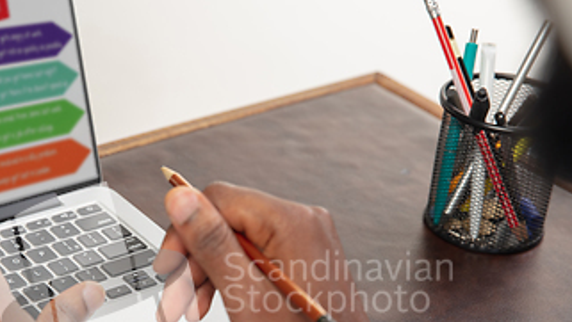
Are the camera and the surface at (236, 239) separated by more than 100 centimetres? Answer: No.
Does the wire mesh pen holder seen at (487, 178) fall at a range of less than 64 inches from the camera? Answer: Yes.
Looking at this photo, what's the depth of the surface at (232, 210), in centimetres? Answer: 65.0
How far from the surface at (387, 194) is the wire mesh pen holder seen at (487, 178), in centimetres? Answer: 10.7
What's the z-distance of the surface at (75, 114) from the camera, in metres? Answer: 0.838
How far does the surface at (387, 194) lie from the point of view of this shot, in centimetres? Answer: 88.1
